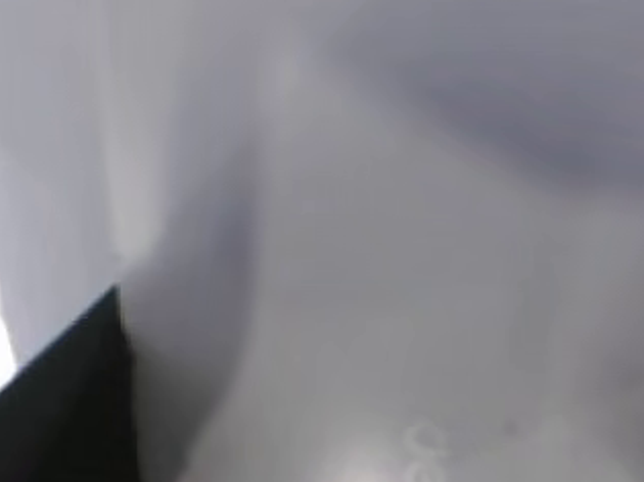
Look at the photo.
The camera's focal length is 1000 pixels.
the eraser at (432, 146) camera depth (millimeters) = 92
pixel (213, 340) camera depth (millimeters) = 103
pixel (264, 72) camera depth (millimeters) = 92
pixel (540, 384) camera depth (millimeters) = 99
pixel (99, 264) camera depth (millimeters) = 153
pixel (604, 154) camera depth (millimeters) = 90
